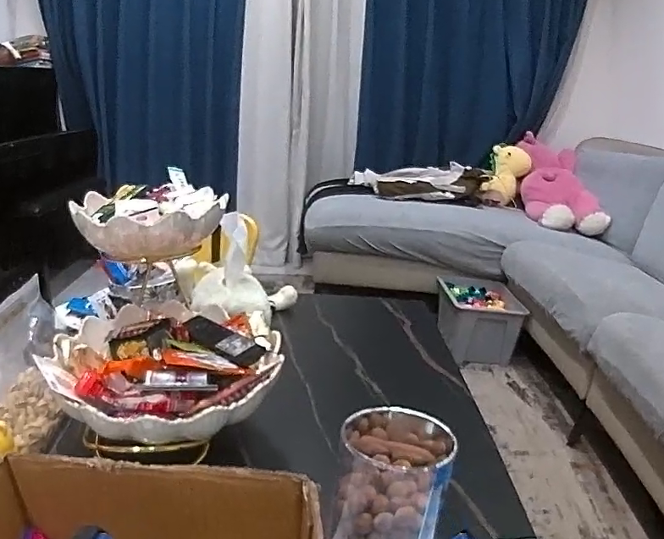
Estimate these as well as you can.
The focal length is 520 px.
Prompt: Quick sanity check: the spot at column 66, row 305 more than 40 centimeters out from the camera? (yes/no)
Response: yes

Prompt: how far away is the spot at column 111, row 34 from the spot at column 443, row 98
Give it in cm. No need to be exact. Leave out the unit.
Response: 172

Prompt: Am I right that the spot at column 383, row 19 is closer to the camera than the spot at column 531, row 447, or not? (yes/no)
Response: no

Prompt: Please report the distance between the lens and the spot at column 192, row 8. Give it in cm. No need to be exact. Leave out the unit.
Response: 232

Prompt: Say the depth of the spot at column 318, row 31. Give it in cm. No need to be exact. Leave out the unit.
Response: 246

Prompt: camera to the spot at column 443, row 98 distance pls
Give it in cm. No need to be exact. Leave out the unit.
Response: 261

